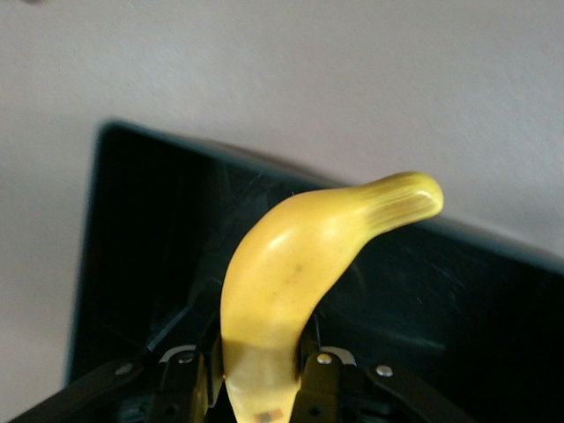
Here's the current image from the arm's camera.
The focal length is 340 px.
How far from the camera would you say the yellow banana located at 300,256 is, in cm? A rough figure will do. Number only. 12
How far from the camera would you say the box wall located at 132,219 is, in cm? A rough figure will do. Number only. 24
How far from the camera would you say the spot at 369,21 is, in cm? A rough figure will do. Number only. 24
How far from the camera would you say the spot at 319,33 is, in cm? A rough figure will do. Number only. 25
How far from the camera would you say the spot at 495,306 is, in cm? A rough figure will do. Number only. 27
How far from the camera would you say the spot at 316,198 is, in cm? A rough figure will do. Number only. 12
